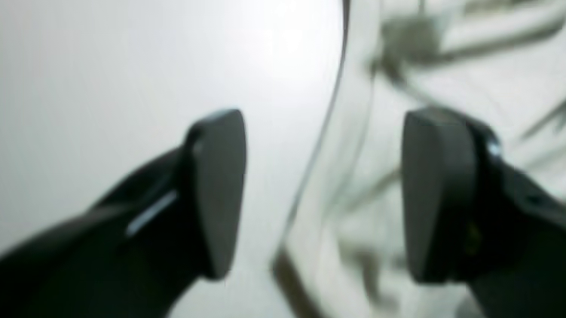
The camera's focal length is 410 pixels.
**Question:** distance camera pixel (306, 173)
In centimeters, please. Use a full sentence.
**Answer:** Along the camera's viewing axis, pixel (306, 173) is 20.9cm out.

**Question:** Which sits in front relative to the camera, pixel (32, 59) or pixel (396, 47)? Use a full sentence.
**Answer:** Between pixel (32, 59) and pixel (396, 47), the one more in the foreground is pixel (32, 59).

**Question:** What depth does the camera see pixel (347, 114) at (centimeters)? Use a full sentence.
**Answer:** The depth of pixel (347, 114) is 22.1cm.

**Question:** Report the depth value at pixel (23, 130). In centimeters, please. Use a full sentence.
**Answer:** The depth of pixel (23, 130) is 19.7cm.

